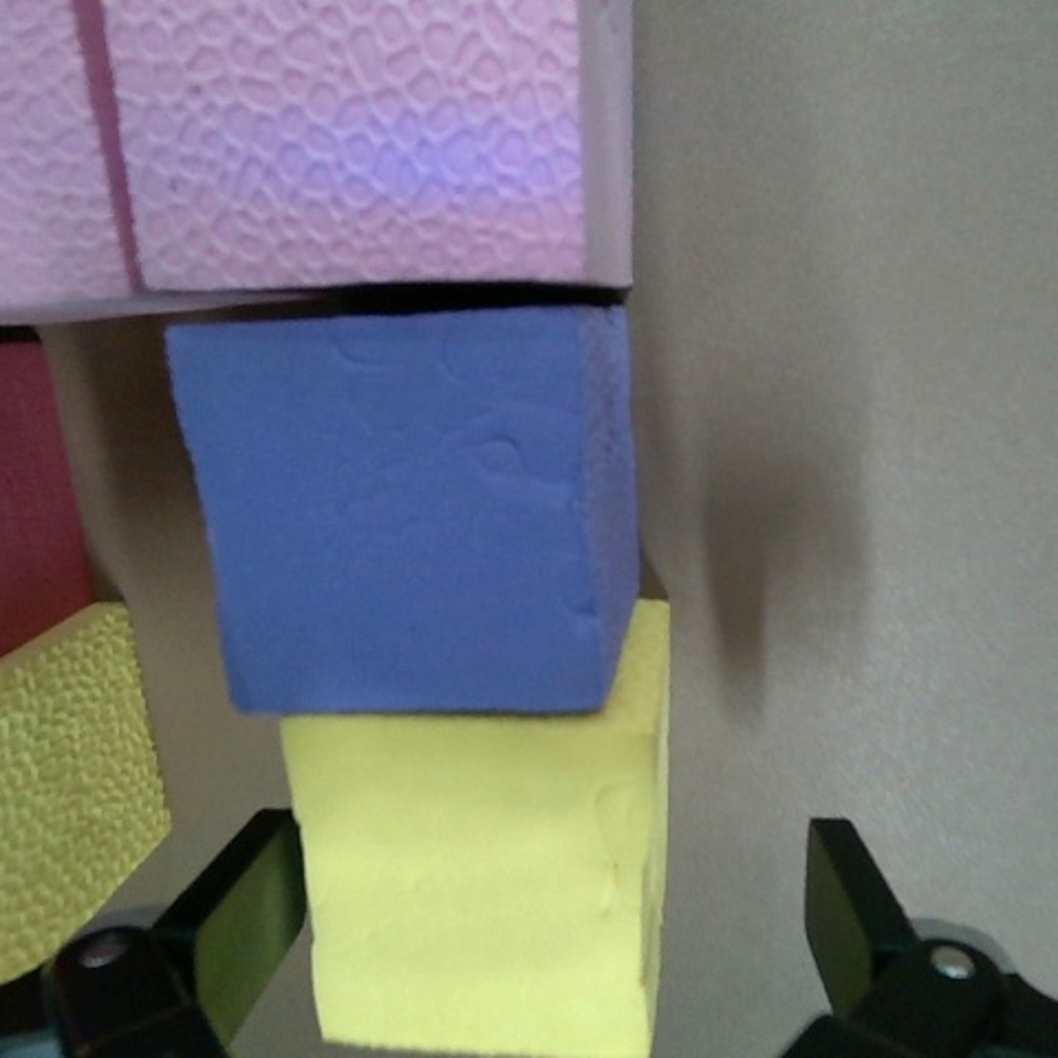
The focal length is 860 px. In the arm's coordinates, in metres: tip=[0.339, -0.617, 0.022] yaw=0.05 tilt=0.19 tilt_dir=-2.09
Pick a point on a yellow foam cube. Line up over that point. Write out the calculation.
Yellow foam cube: pixel (483, 871)
Going straight down, the gripper lands at: (557, 861)
Offset right in the picture ≈ -0.007 m
Offset up in the picture ≈ 0.015 m
Picture right, in the arm's axes = (cos(yaw), sin(yaw)) = (cos(0.05), sin(0.05)) = (0.999, 0.050)
Picture up, in the arm's axes = (-sin(yaw), cos(yaw)) = (-0.050, 0.999)
Move = offset right * picture right + offset up * picture up = -0.007 * (0.999, 0.050) + 0.015 * (-0.050, 0.999) = (-0.008, 0.015) m
Goal = tip + move = (0.339, -0.617) + (-0.008, 0.015) = (0.331, -0.602) m
Length of the move = sqrt((-0.008)^2 + 0.015^2) = 0.017 m
Lined up before moving (within 0.02 m)? 0.017 < 0.02, so yes
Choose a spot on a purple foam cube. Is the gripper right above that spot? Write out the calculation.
Purple foam cube: pixel (411, 508)
Going straight down, the gripper lands at: (557, 861)
Offset right in the picture ≈ -0.013 m
Offset up in the picture ≈ 0.076 m
Picture right, in the arm's axes = (cos(yaw), sin(yaw)) = (cos(0.05), sin(0.05)) = (0.999, 0.050)
Picture up, in the arm's axes = (-sin(yaw), cos(yaw)) = (-0.050, 0.999)
Move = offset right * picture right + offset up * picture up = -0.013 * (0.999, 0.050) + 0.076 * (-0.050, 0.999) = (-0.017, 0.075) m
Goal = tip + move = (0.339, -0.617) + (-0.017, 0.075) = (0.322, -0.542) m
Length of the move = sqrt((-0.017)^2 + 0.075^2) = 0.077 m
Lined up (within 0.02 m)? 0.077 >= 0.02, so no
